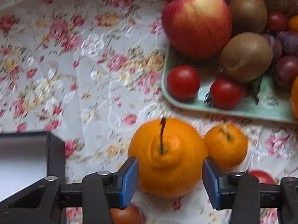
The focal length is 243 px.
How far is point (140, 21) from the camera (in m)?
0.303
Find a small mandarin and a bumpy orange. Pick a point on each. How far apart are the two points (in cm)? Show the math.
Small mandarin: at (225, 141), depth ≈ 20.7 cm
Bumpy orange: at (167, 157), depth ≈ 16.8 cm
Gap across the image ≈ 5.0 cm
Depth gap = 20.7 - 16.8 = 3.9 cm
Distance = sqrt(gap across the image^2 + depth gap^2) = sqrt(5.0^2 + 3.9^2) = 6.3 cm
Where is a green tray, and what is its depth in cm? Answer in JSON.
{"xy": [235, 111], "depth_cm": 25.0}
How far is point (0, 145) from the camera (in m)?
0.233
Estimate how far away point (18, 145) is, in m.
0.230
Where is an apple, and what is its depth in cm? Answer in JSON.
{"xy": [197, 24], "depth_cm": 21.7}
